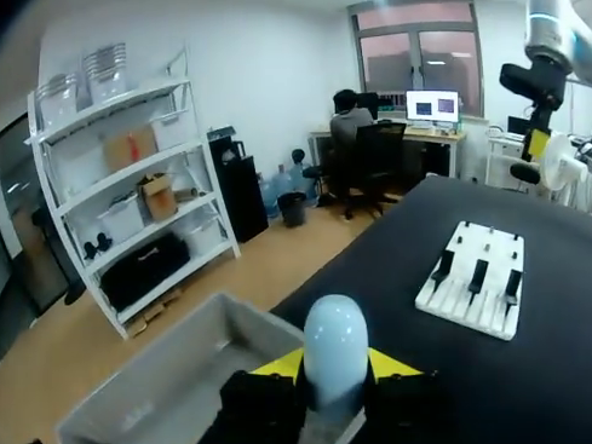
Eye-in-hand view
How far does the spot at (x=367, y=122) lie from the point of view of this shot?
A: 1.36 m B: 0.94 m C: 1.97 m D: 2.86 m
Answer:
C
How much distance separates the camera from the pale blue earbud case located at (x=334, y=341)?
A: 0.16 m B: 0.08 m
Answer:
B
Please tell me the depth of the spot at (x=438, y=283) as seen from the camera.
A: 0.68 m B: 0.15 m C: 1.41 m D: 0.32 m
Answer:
D
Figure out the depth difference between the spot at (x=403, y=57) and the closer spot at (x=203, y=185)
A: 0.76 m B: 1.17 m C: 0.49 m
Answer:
C
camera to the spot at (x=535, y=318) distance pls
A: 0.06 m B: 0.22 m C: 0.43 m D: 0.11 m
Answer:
B
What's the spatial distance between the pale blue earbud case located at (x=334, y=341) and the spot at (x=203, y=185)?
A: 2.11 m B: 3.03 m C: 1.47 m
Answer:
A
